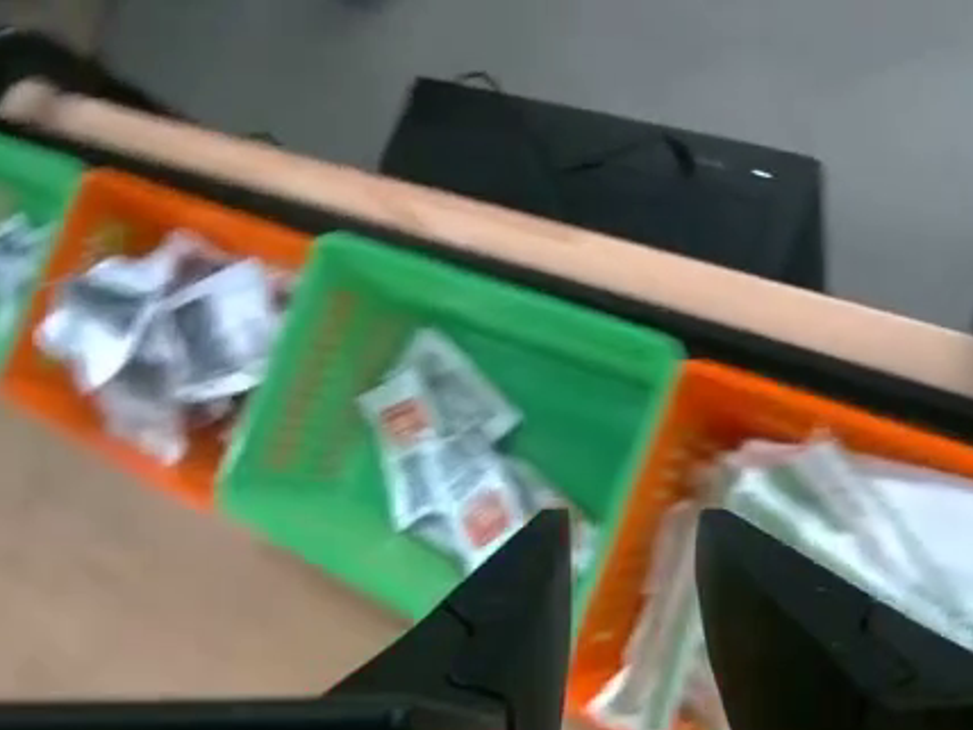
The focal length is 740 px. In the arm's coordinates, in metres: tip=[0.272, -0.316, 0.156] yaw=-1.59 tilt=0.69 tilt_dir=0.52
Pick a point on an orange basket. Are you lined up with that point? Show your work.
Orange basket: pixel (128, 212)
Going straight down, the gripper lands at: (784, 557)
Offset right in the picture ≈ -0.286 m
Offset up in the picture ≈ 0.160 m
Picture right, in the arm's axes = (cos(yaw), sin(yaw)) = (cos(-1.59), sin(-1.59)) = (-0.019, -1.000)
Picture up, in the arm's axes = (-sin(yaw), cos(yaw)) = (1.000, -0.019)
Move = offset right * picture right + offset up * picture up = -0.286 * (-0.019, -1.000) + 0.160 * (1.000, -0.019) = (0.165, 0.283) m
Target = tip + move = (0.272, -0.316) + (0.165, 0.283) = (0.437, -0.033) m
Length of the move = sqrt(0.165^2 + 0.283^2) = 0.328 m
Lined up (within 0.02 m)? 0.328 >= 0.02, so no
